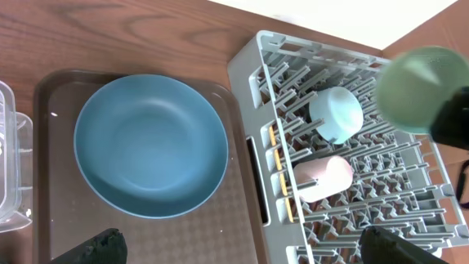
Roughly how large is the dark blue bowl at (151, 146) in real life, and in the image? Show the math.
Actual size ~ 20.0 cm
Edge pixels: (74, 146), (227, 146)
Size in the image = 227 - 74 = 153 px
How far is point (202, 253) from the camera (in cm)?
38.8
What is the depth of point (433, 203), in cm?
66.2
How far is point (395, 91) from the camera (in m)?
0.389
